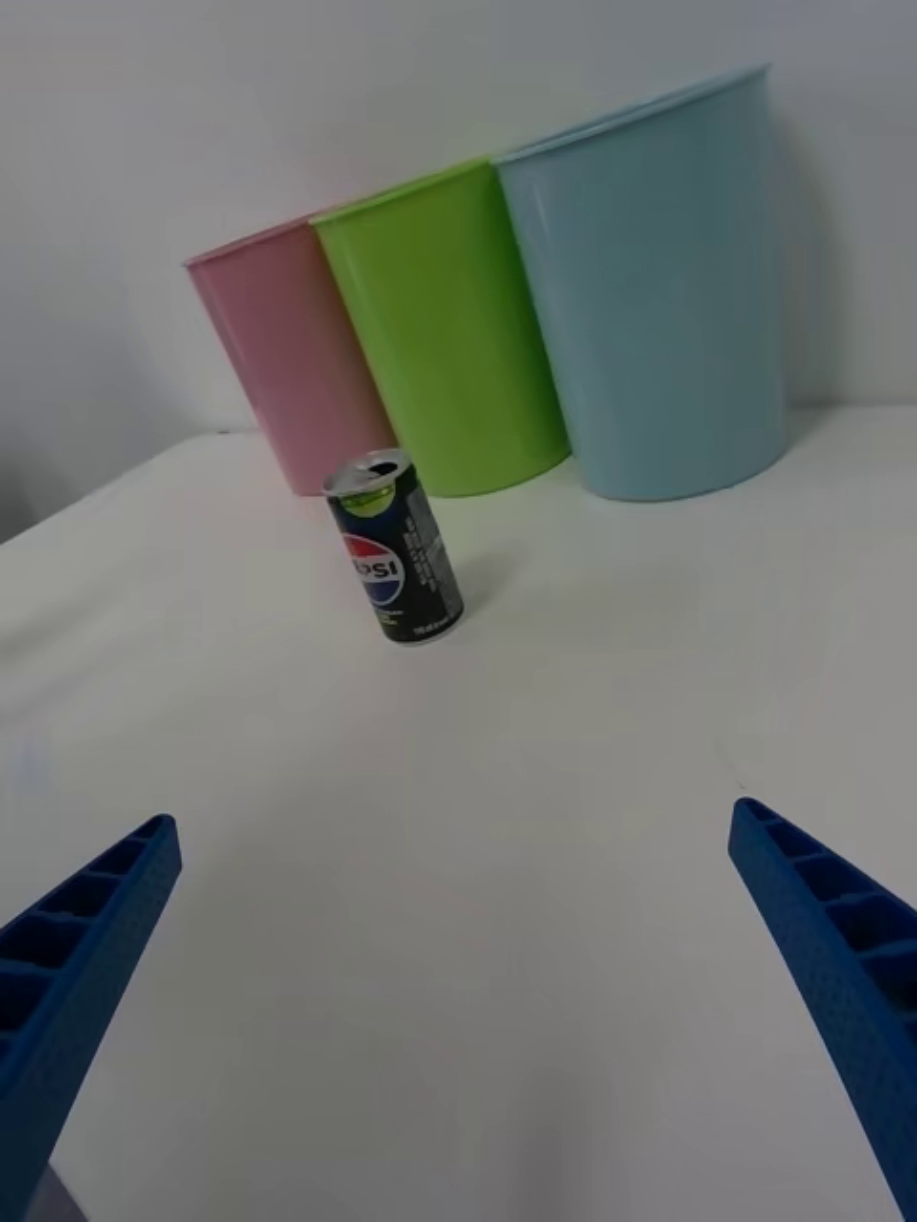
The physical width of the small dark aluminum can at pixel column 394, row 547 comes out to 0.052 metres.
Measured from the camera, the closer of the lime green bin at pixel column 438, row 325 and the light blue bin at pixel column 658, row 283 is the light blue bin.
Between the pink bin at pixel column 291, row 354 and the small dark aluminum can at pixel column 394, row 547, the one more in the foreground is the small dark aluminum can.
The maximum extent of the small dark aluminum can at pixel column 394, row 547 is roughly 0.111 metres.
